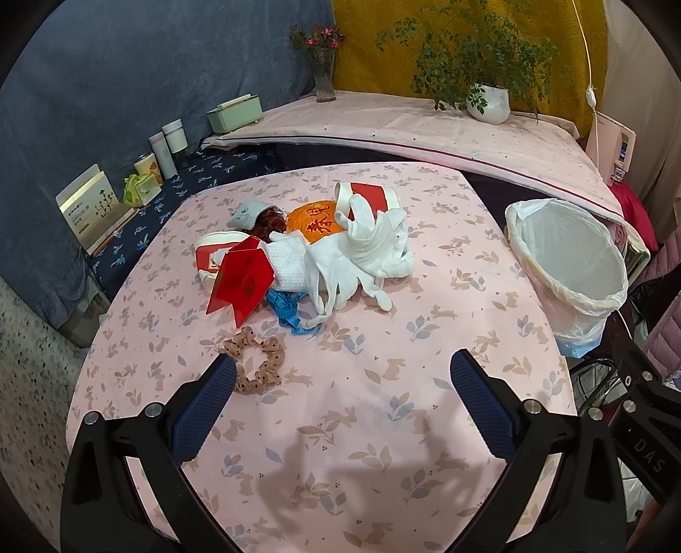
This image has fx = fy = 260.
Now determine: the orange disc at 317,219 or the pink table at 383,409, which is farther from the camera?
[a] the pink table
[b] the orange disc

[b] the orange disc

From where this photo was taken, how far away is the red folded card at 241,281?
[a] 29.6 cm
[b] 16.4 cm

[a] 29.6 cm

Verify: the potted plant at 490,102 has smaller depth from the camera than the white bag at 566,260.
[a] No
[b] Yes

[a] No

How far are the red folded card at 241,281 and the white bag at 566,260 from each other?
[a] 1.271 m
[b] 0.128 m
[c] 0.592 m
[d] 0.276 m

[c] 0.592 m

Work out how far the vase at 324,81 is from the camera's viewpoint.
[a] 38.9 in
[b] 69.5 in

[a] 38.9 in

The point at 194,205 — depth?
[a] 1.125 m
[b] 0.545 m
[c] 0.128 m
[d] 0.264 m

[b] 0.545 m

